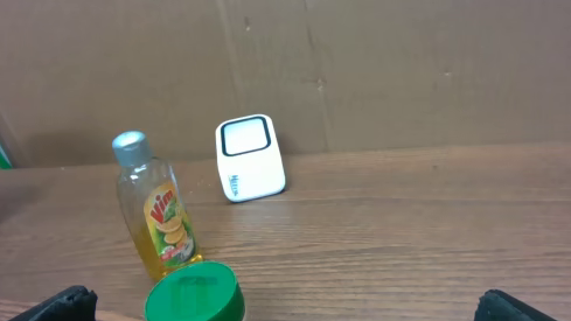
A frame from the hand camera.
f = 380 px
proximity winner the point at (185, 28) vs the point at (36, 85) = the point at (185, 28)
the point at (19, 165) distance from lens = 94.8cm
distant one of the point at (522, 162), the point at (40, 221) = the point at (40, 221)
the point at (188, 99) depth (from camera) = 70.2cm
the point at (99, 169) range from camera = 80.2cm
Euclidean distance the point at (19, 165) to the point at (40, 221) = 42.9cm
